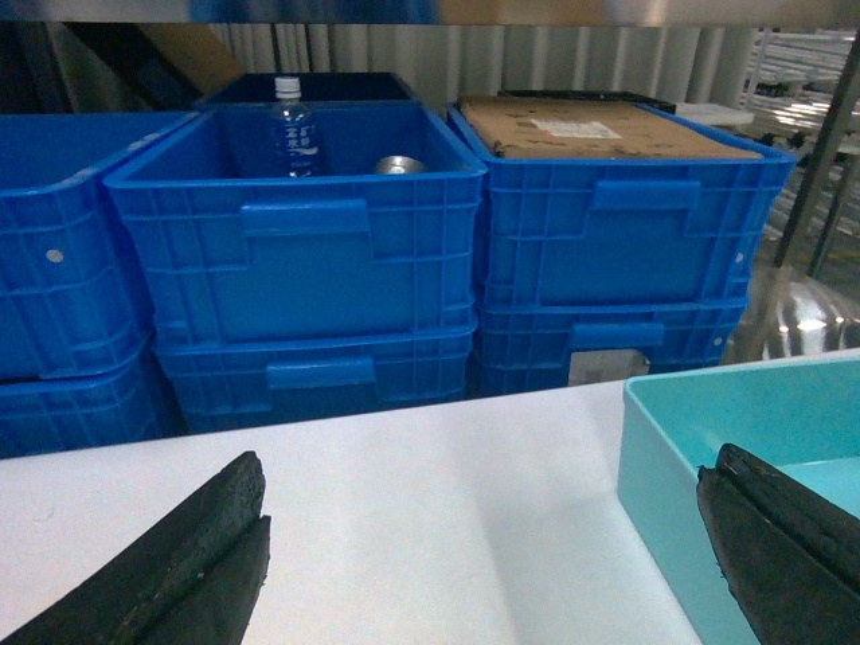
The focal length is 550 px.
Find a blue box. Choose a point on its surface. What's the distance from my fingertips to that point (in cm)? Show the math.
Where the fingertips would meet: at (488, 458), depth ≈ 10.0 cm
Blue box: at (258, 255), depth ≈ 47.8 cm
Ahead = object depth - fingertip depth = 47.8 - 10.0 = 37.8 cm
Right of the fingertips ≈ -16.9 cm
Down from the fingertips ≈ -9.3 cm
Total distance = √(ahead² + right² + down²) = √(37.8² + (-16.9)² + (-9.3)²) = 42.4 cm
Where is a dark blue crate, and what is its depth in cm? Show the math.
Location: (261, 383)
Opposite edges: (176, 389), (466, 368)
Size in the image = √((466 - 176)² + (389 - 368)²) = 291 px
Actual size ≈ 29.2 cm
Distance from the camera = focal length · actual size / size in the image = 550 · 29.2 / 291 = 55.2 cm
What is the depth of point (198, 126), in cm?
67.6
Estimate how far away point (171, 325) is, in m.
0.50
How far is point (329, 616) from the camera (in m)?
0.34
